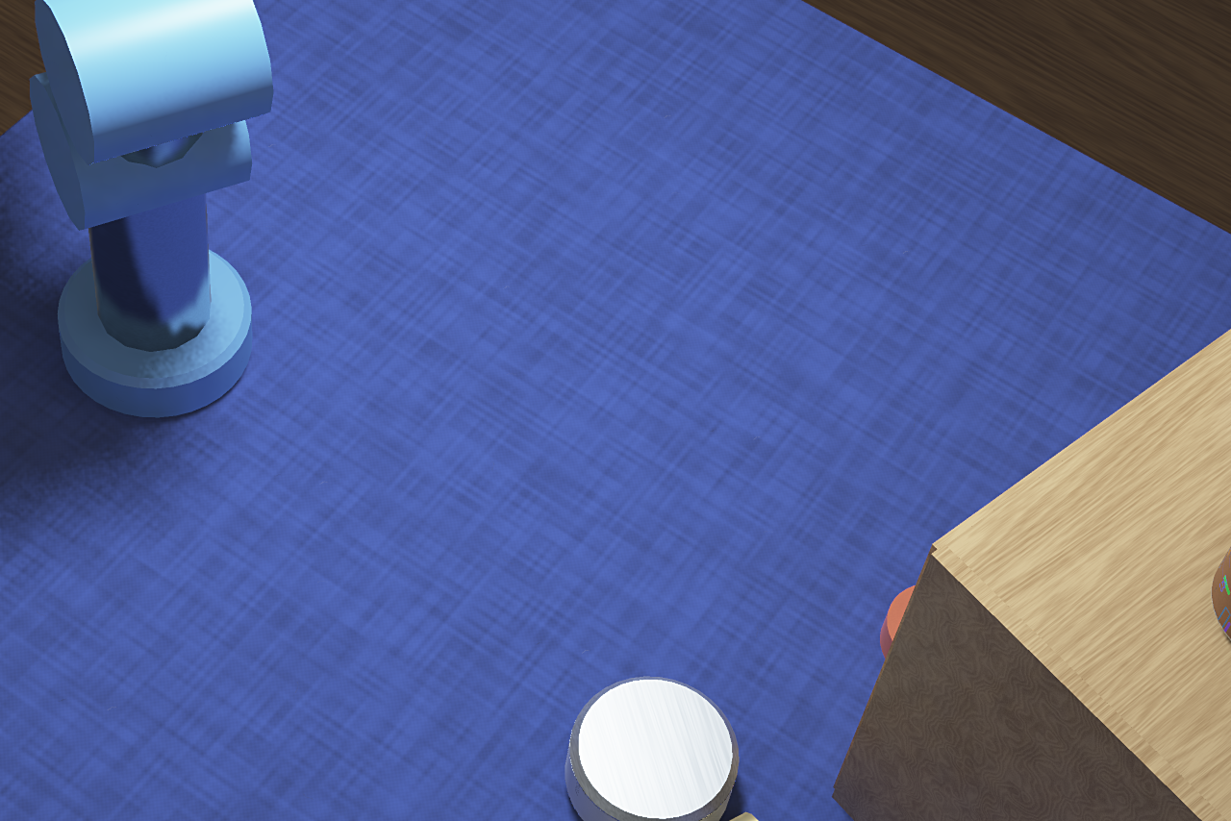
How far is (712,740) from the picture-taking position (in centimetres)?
118.1

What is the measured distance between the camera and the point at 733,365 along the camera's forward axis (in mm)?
1363

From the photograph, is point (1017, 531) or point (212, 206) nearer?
point (1017, 531)

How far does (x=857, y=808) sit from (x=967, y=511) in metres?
0.21

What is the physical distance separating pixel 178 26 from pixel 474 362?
33.4 centimetres

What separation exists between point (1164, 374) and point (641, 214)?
0.32m

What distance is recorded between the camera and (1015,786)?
3.480 ft

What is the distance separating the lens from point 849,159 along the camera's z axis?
4.810 ft

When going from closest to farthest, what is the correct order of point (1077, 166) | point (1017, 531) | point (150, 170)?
point (1017, 531) < point (150, 170) < point (1077, 166)

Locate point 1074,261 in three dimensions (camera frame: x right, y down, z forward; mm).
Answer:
(279, -91, 1438)

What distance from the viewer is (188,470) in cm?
128.1

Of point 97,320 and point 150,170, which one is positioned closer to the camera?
point 150,170

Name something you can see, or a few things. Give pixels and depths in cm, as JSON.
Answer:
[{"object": "can", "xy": [651, 754], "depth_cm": 117.3}]

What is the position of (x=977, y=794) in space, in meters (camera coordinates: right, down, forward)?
(0.167, 0.177, 1.091)

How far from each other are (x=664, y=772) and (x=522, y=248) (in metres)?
0.37

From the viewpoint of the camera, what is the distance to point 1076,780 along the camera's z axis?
1.02 meters

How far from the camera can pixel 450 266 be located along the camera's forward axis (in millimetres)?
1382

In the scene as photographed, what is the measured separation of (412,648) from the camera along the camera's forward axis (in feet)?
4.04
